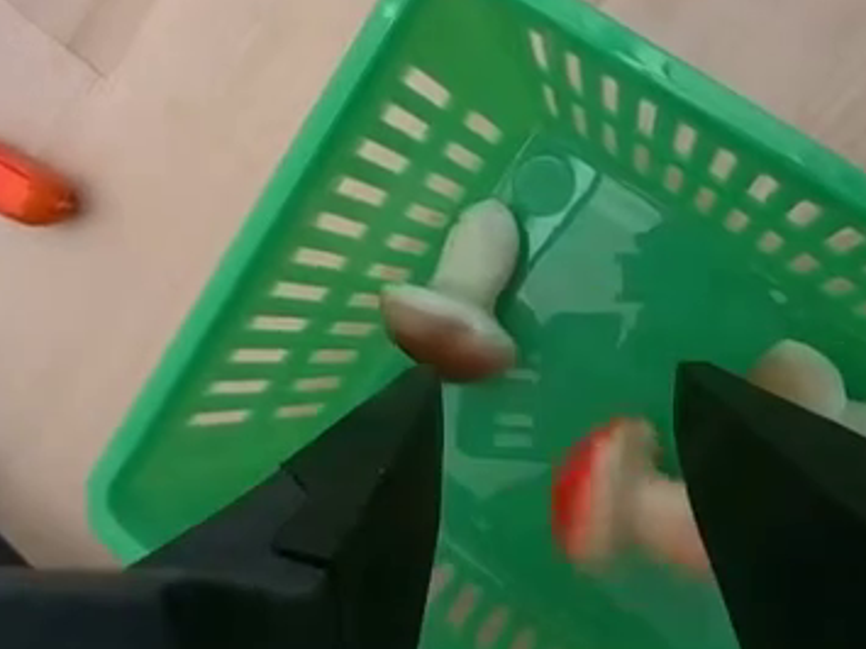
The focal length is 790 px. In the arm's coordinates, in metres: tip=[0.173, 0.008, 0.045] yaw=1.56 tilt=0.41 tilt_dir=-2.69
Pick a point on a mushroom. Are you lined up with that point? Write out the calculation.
Mushroom: pixel (437, 313)
Going straight down, the gripper lands at: (582, 364)
Offset right in the picture: about -0.024 m
Offset up in the picture: about 0.012 m
Picture right, in the arm's axes = (cos(yaw), sin(yaw)) = (cos(1.56), sin(1.56)) = (0.011, 1.000)
Picture up, in the arm's axes = (-sin(yaw), cos(yaw)) = (-1.000, 0.011)
Move = offset right * picture right + offset up * picture up = -0.024 * (0.011, 1.000) + 0.012 * (-1.000, 0.011) = (-0.012, -0.024) m
Target = tip + move = (0.173, 0.008) + (-0.012, -0.024) = (0.161, -0.016) m
Distance to move = sqrt((-0.012)^2 + (-0.024)^2) = 0.027 m
Lined up (within 0.02 m)? 0.027 >= 0.02, so no
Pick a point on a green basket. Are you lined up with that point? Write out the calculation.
Green basket: pixel (720, 245)
Going straight down, the gripper lands at: (582, 364)
Offset right in the picture: about 0.029 m
Offset up in the picture: about 0.024 m
Picture right, in the arm's axes = (cos(yaw), sin(yaw)) = (cos(1.56), sin(1.56)) = (0.011, 1.000)
Picture up, in the arm's axes = (-sin(yaw), cos(yaw)) = (-1.000, 0.011)
Move = offset right * picture right + offset up * picture up = 0.029 * (0.011, 1.000) + 0.024 * (-1.000, 0.011) = (-0.024, 0.029) m
Target = tip + move = (0.173, 0.008) + (-0.024, 0.029) = (0.149, 0.037) m
Distance to move = sqrt((-0.024)^2 + 0.029^2) = 0.038 m
Lined up (within 0.02 m)? 0.038 >= 0.02, so no
